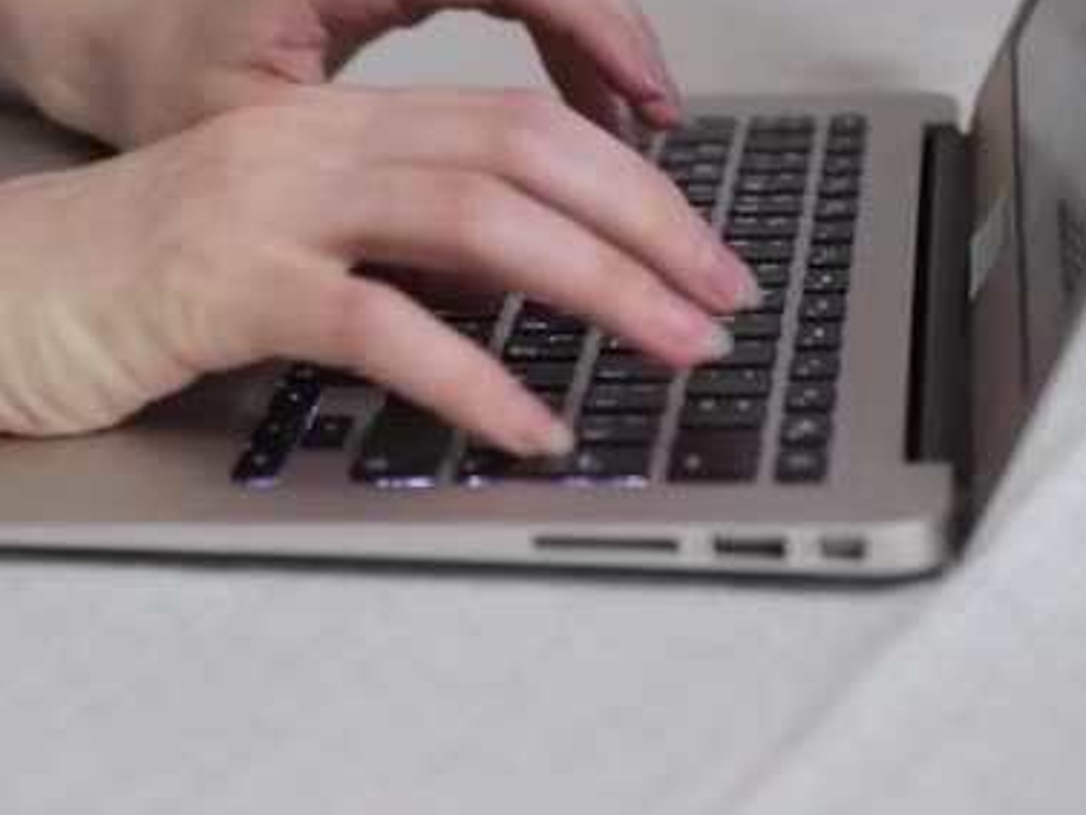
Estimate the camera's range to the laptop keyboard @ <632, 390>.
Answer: ~92.9 centimetres
